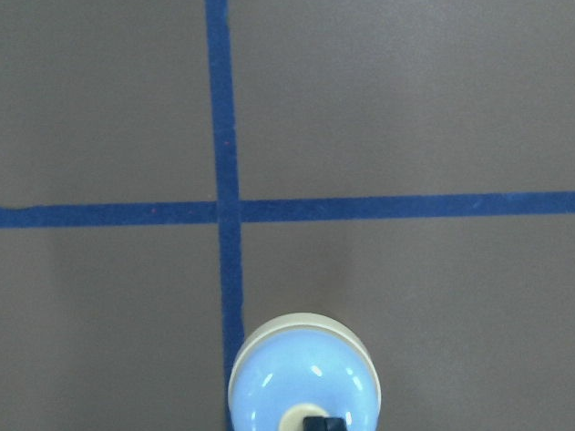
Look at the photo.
What's the distance to the spot at pixel (147, 287) from the camera position?
A: 1118 millimetres
B: 191 millimetres
C: 344 millimetres
D: 620 millimetres
Answer: B
Now find how far the spot at pixel (186, 165) is from the spot at pixel (116, 147).
A: 32 millimetres
B: 13 millimetres
C: 20 millimetres
D: 8 millimetres
Answer: A
What's the distance from my viewpoint to the spot at pixel (116, 147)?
A: 107 millimetres
B: 187 millimetres
Answer: B
In this picture, how far from the camera is the spot at pixel (48, 145)?
A: 86 millimetres
B: 39 millimetres
C: 410 millimetres
D: 188 millimetres
Answer: D
What depth does the camera see the spot at pixel (386, 388) at?
A: 91 millimetres
B: 192 millimetres
Answer: B
Distance between the spot at pixel (48, 145) and the spot at pixel (386, 388) please
A: 188 millimetres
B: 495 millimetres
C: 116 millimetres
D: 305 millimetres
Answer: A
distance camera the spot at pixel (132, 192)
A: 188 millimetres
B: 121 millimetres
Answer: A
Report the depth value at the spot at pixel (186, 165).
A: 93 millimetres
B: 132 millimetres
C: 266 millimetres
D: 187 millimetres
Answer: D
